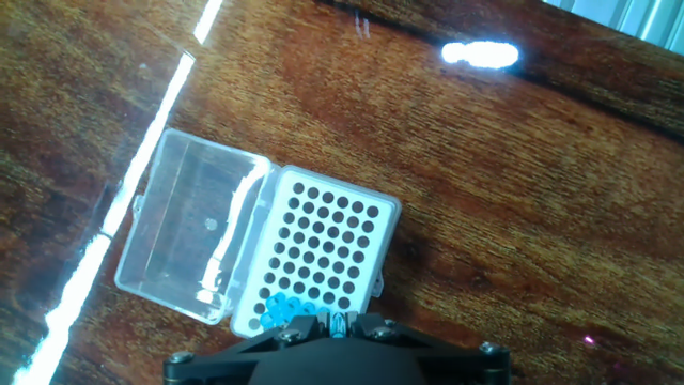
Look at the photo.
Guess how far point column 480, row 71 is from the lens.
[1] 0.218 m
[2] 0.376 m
2
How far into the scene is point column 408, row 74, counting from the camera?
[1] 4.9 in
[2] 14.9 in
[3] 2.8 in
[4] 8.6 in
2
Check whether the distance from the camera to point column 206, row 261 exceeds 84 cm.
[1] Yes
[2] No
2
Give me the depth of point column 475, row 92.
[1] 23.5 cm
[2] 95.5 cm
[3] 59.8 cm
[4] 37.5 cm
4
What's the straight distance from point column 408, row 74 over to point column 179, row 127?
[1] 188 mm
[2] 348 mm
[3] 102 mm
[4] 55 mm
1
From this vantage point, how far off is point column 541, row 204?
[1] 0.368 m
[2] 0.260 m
1
